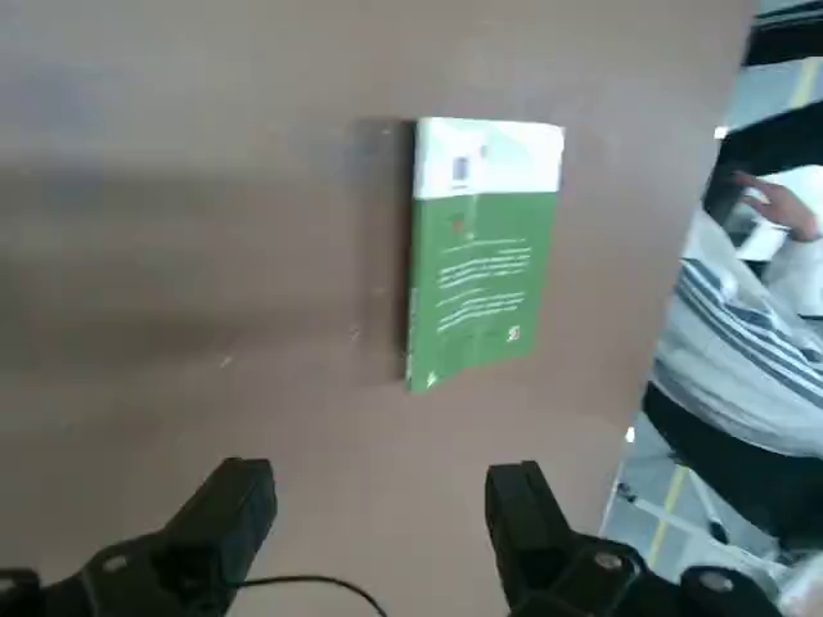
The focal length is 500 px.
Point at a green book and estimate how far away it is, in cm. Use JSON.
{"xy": [486, 174], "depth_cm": 44.0}
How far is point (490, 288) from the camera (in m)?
0.493
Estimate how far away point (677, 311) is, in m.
0.807
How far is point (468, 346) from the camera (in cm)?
50.2
